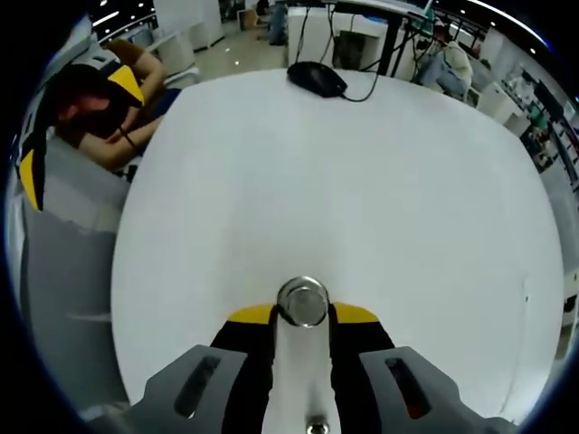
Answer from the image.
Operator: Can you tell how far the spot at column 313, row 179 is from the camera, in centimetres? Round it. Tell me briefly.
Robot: Maybe 18 centimeters.
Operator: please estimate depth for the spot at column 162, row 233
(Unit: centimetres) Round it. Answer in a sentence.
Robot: I'd say 16 centimeters.
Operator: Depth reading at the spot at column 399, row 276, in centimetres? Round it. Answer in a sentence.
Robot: It's 14 centimeters away.
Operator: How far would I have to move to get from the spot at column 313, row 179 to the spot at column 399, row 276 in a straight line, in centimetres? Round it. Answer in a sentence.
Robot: It's about 12 centimeters.
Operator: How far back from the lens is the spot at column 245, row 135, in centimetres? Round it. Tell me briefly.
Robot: 21 centimeters or so.
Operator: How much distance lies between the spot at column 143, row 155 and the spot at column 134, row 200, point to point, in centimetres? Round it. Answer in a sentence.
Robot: My estimate is 8 centimeters.
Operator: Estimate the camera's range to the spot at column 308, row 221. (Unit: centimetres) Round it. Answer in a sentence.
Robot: It's roughly 16 centimeters from the lens.
